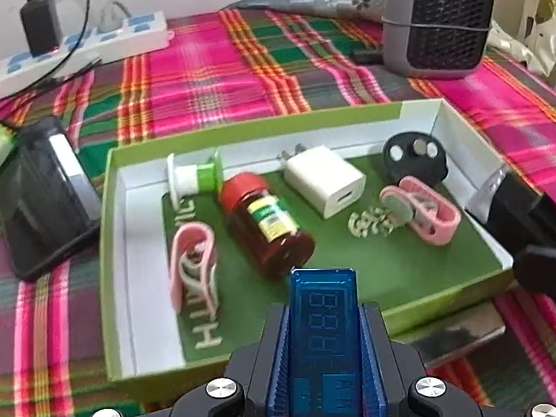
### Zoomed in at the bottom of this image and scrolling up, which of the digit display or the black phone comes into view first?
the digit display

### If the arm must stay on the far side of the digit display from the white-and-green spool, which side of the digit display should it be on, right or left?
right

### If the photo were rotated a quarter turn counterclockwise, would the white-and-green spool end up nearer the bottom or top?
bottom

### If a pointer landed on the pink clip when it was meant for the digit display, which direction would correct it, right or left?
right

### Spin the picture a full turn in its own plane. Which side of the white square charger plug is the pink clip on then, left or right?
left

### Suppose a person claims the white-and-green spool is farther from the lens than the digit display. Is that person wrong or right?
right

